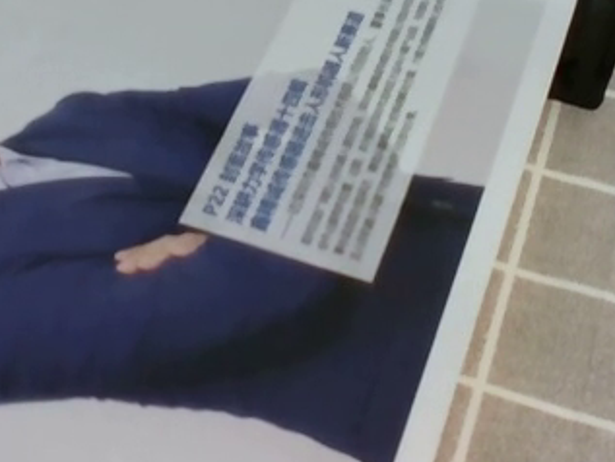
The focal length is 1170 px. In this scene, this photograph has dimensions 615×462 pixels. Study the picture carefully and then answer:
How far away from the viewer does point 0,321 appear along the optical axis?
0.893 ft

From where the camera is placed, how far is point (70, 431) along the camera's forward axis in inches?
10.21

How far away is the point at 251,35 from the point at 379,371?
0.342 ft

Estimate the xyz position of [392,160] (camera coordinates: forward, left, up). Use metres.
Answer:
(0.303, -0.022, 0.018)

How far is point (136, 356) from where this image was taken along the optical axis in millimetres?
270

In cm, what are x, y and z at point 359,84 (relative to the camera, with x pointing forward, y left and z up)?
(31.6, -1.4, 4.0)

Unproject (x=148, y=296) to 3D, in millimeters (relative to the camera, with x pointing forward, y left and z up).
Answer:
(279, 37, -15)

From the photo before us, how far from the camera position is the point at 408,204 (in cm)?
29.7

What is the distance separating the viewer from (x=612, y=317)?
333 mm

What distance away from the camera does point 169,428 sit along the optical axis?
262mm

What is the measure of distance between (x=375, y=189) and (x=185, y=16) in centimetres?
7.4

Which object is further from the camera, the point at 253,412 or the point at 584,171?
the point at 584,171

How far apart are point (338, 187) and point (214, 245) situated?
0.036m

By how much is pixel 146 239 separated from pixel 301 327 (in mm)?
44

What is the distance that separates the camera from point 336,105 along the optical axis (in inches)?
12.27

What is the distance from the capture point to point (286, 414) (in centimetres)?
26.5

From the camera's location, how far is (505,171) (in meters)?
0.304

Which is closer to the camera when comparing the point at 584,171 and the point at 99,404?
the point at 99,404

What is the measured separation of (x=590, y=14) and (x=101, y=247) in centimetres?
15.9

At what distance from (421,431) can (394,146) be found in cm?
7.9
